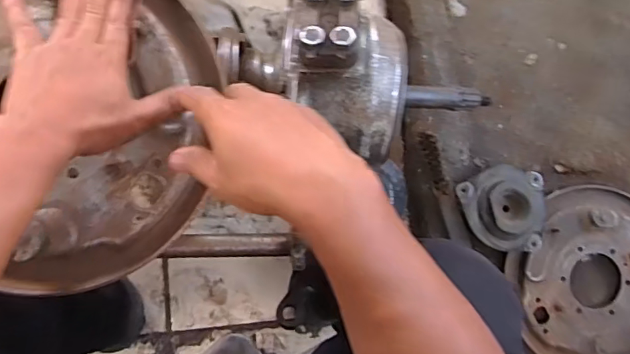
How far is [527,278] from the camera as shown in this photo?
794mm

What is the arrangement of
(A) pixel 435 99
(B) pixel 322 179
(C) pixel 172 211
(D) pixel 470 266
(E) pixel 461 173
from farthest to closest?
(E) pixel 461 173 > (A) pixel 435 99 > (C) pixel 172 211 > (D) pixel 470 266 > (B) pixel 322 179

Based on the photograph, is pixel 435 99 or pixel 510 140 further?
pixel 510 140

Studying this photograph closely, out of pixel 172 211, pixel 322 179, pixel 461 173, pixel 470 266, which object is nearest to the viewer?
pixel 322 179

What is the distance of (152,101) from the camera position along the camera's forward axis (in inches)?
15.64

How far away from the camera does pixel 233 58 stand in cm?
45.7

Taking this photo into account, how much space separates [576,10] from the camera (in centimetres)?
83.7

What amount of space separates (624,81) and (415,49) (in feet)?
1.203

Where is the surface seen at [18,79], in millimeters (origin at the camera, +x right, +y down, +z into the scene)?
(-227, -75, 378)

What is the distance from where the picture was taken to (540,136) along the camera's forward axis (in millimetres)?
828

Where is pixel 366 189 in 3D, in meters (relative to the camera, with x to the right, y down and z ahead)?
(0.028, 0.007, 0.276)

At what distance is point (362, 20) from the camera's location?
45.7 centimetres

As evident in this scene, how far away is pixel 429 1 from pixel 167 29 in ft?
1.698

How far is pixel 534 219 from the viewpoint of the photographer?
0.773 meters

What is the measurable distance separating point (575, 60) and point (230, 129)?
74.5 cm

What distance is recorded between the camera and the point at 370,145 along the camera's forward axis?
1.518 ft

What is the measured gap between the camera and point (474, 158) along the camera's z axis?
80.9 cm

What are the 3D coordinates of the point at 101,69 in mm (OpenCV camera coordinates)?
(-167, -84, 386)

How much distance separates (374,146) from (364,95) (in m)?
0.052

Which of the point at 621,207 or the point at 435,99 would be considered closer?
the point at 435,99

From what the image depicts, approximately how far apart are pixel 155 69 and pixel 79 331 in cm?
38.9

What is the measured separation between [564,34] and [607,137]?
7.54 inches

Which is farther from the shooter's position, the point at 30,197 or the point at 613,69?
the point at 613,69
